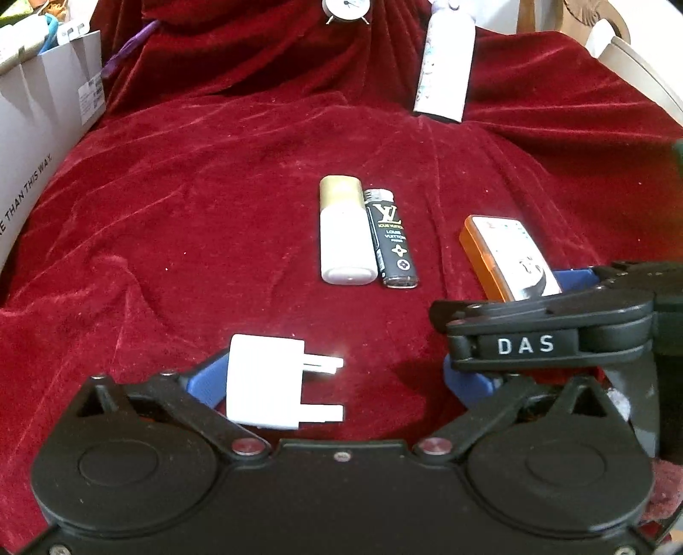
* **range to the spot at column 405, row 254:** 19.1cm.
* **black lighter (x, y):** column 391, row 238
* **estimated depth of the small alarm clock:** 25.7cm.
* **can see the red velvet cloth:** True.
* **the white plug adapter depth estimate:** 11.3cm.
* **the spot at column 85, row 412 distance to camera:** 6.1cm.
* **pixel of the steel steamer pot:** Not visible.
